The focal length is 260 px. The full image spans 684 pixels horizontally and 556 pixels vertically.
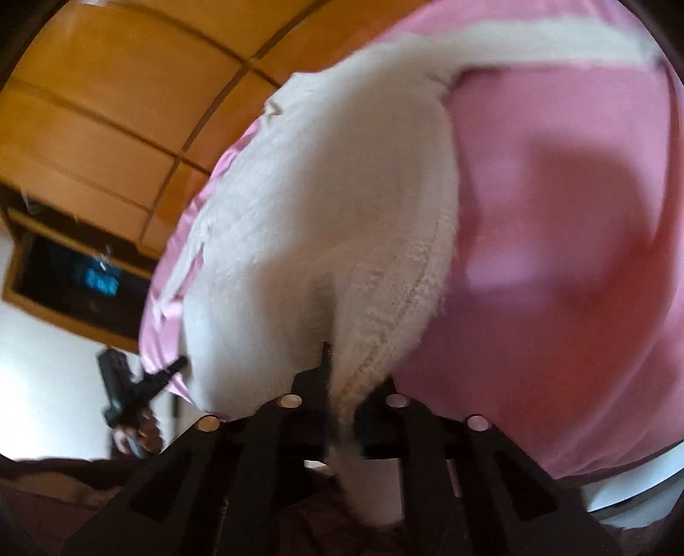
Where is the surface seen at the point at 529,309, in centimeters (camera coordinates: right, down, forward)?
(11.3, 1.5, 13.0)

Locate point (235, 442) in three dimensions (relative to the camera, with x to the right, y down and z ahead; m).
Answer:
(-0.033, 0.048, 0.065)

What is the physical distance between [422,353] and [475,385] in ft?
0.144

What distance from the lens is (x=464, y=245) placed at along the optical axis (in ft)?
0.554

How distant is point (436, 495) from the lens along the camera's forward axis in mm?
44

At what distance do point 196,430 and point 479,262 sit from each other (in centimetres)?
17.7

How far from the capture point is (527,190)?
0.143 m

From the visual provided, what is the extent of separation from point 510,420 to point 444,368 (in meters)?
0.058

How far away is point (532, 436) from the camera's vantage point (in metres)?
0.107

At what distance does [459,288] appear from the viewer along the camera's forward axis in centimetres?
16.5

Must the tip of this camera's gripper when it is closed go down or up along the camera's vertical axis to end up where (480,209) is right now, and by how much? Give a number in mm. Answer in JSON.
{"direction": "up", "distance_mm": 90}

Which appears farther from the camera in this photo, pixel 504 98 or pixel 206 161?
pixel 206 161

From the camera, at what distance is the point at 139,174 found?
2.068 feet

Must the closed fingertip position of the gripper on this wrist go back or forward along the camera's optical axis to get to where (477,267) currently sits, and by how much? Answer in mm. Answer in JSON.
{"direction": "forward", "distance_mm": 29}

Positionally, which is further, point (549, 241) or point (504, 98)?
point (504, 98)

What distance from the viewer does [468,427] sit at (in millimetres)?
67

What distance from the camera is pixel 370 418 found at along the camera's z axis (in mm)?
77

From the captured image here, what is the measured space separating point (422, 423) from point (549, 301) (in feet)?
0.385

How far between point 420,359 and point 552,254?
11.4 centimetres

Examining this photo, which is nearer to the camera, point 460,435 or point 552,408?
point 460,435

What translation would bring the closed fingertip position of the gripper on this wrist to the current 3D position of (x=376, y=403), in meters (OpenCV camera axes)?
(0.010, 0.005, -0.046)

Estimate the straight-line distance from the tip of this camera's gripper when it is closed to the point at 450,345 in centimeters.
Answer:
7.5

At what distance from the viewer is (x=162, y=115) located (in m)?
0.451

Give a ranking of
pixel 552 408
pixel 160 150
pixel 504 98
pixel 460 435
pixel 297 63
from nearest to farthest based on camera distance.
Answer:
pixel 460 435 → pixel 552 408 → pixel 504 98 → pixel 297 63 → pixel 160 150

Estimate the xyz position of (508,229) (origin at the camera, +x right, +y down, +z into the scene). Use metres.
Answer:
(0.111, -0.036, 0.150)

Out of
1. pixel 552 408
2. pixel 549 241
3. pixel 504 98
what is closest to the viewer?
pixel 552 408

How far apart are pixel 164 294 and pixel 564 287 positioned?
83.9 centimetres
